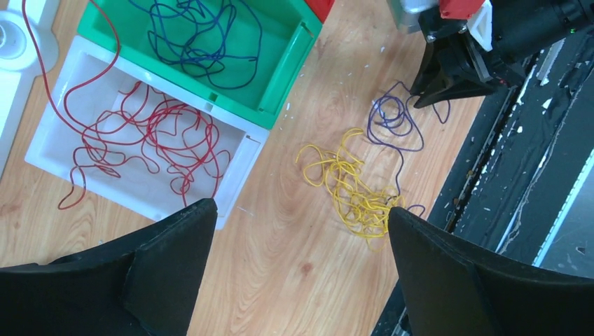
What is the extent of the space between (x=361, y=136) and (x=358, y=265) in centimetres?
16.0

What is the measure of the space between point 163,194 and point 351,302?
261 mm

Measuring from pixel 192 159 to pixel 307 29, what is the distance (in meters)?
0.19

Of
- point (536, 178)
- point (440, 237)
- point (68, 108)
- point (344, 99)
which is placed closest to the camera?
point (440, 237)

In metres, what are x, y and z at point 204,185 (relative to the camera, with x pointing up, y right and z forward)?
(-0.016, -0.112, 0.346)

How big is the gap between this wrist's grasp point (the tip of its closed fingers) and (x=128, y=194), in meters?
0.20

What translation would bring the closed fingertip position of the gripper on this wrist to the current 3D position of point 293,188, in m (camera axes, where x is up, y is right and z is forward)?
(-0.002, -0.009, 0.211)

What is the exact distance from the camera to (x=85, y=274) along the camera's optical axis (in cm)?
6.1

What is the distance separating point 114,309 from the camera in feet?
0.23

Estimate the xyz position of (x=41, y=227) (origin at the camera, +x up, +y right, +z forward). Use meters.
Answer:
(-0.066, -0.304, 0.349)

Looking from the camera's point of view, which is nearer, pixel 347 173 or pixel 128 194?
pixel 128 194

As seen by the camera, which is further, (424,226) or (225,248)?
(225,248)

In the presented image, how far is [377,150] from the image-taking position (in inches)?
14.13

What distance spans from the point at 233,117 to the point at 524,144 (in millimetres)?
349

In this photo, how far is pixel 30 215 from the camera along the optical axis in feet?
1.13

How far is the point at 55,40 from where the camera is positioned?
31.9cm

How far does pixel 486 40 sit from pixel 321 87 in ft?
0.57

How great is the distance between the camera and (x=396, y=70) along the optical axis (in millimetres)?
347

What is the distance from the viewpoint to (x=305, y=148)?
35.4 cm

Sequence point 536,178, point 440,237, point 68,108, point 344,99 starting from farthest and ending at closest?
point 536,178 > point 344,99 > point 68,108 > point 440,237

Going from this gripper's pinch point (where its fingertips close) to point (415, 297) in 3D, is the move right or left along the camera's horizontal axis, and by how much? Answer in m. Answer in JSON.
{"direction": "right", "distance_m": 0.042}

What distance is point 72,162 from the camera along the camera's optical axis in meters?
0.27

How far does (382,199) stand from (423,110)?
0.12 metres

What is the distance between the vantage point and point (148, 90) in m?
0.33

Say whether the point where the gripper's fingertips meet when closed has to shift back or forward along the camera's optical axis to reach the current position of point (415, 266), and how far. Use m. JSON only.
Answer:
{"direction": "back", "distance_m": 0.039}

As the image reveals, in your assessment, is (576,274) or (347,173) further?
(576,274)

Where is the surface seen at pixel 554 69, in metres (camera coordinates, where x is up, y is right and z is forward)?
(0.122, 0.302, 0.358)
